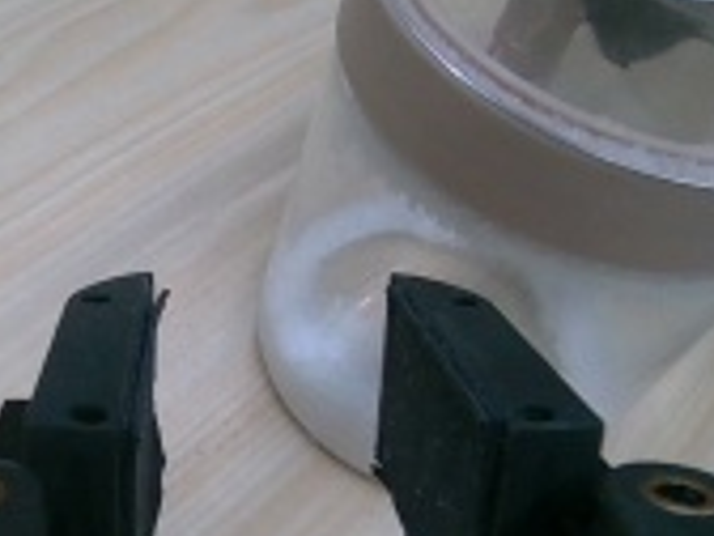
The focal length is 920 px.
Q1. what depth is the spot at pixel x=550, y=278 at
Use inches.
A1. 5.5

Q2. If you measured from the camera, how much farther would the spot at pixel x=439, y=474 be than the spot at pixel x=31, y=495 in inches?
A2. 0.9

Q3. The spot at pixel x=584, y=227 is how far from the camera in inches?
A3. 5.2

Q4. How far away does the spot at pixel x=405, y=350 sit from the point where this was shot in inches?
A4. 4.0

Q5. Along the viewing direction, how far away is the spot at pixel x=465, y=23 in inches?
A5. 5.2

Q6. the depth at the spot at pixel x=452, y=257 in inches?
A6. 5.6

